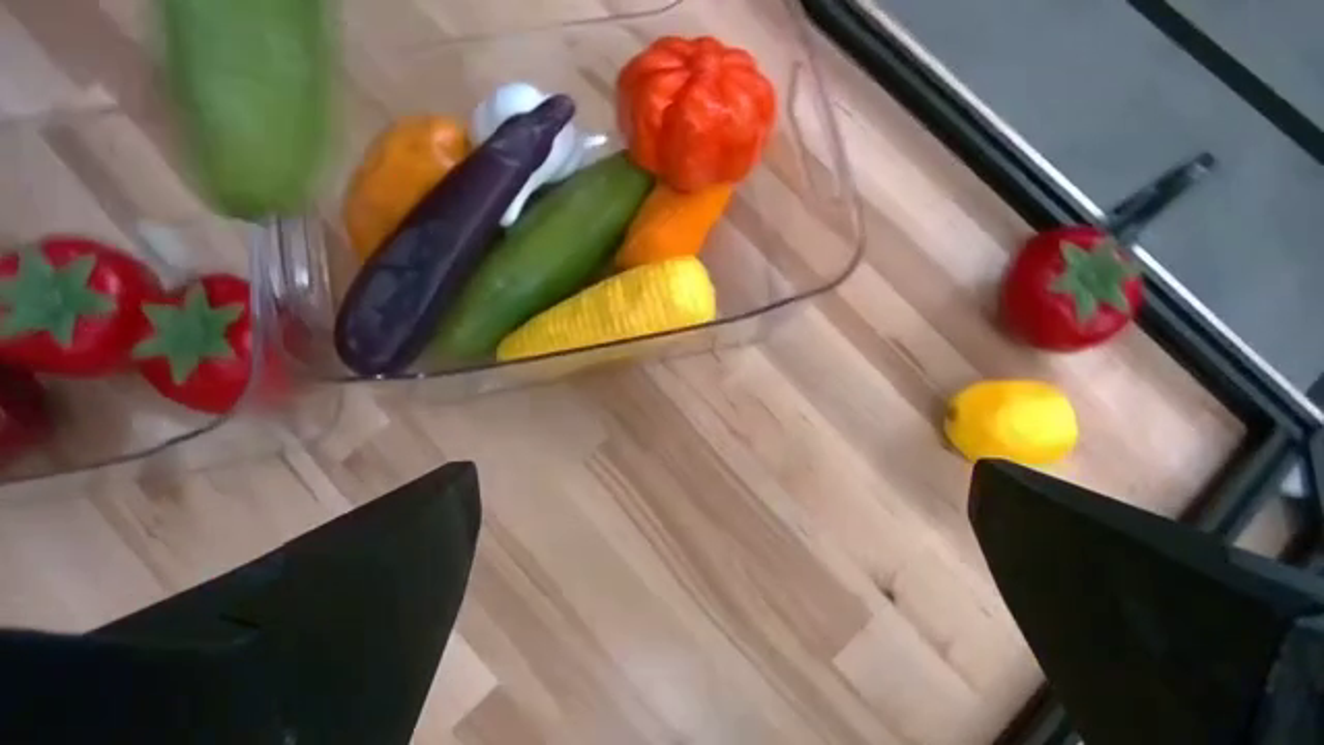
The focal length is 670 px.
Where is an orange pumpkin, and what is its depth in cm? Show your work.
Location: (696, 96)
Edges: (617, 114), (774, 114)
Size in the image = 774 - 617 = 157 px
Actual size: about 7.8 cm
Depth = focal length * actual size / size in the image = 670 * 7.8 / 157 = 33.3 cm
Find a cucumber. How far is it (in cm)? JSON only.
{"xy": [540, 265], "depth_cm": 35.0}
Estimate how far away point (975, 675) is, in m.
0.36
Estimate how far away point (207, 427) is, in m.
0.36
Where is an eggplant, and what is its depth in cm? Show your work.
Location: (406, 286)
Edges: (352, 369), (521, 114)
Size in the image = sqrt((521 - 352)^2 + (369 - 114)^2) = 306 px
Actual size: about 14.4 cm
Depth = focal length * actual size / size in the image = 670 * 14.4 / 306 = 31.5 cm
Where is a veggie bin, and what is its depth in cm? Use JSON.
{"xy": [783, 245], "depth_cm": 40.5}
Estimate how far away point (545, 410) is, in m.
0.38
